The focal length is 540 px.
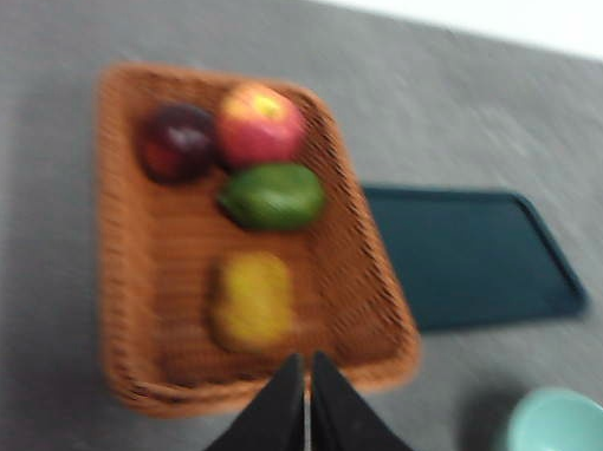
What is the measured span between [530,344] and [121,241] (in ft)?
1.183

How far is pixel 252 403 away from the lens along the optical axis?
0.097m

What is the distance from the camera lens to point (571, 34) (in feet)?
3.068

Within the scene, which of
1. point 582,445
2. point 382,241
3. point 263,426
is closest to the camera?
point 263,426

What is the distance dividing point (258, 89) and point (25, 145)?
0.616ft

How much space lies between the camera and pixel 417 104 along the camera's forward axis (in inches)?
26.42

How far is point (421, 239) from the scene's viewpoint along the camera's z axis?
20.13 inches

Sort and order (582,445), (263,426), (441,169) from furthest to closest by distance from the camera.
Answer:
1. (441,169)
2. (582,445)
3. (263,426)

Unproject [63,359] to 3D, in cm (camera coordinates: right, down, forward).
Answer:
(-14.7, 8.3, 33.3)

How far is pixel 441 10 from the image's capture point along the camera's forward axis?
832 millimetres

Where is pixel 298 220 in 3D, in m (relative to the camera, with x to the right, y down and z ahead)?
(-0.002, -0.004, 0.415)

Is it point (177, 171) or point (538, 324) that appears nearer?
point (177, 171)

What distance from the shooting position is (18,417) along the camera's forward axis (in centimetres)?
30.5

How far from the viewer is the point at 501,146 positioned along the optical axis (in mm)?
676

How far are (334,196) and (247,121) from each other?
3.61 inches

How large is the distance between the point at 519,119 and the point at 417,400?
0.484 m

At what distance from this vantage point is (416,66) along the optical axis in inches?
28.86

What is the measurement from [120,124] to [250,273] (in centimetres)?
15.2

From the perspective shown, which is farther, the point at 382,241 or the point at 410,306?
the point at 382,241

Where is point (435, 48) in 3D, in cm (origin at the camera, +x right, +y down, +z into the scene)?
(19.4, -25.6, 78.5)

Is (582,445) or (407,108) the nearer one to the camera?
(582,445)

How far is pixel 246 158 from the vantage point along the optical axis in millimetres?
429

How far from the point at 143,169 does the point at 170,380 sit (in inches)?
6.55
